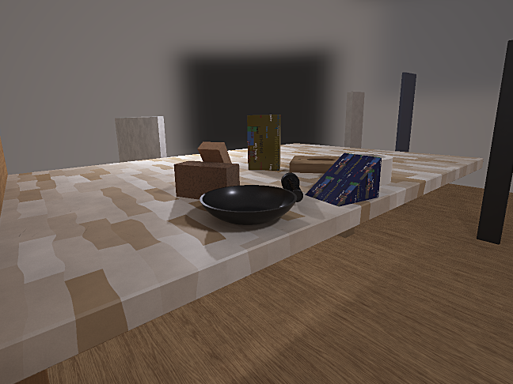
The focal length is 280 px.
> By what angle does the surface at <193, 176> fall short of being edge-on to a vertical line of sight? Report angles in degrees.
0°
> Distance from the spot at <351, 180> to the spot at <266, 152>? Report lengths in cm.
27.7 centimetres
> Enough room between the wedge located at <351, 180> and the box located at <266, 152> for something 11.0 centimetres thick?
Yes
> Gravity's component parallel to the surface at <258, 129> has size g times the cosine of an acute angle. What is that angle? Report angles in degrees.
0°
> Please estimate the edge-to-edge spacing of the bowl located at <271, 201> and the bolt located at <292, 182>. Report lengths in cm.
1.4 centimetres
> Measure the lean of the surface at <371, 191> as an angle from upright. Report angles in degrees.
0°
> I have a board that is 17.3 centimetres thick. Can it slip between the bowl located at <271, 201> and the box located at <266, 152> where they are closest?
Yes
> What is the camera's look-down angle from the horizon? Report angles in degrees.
15°
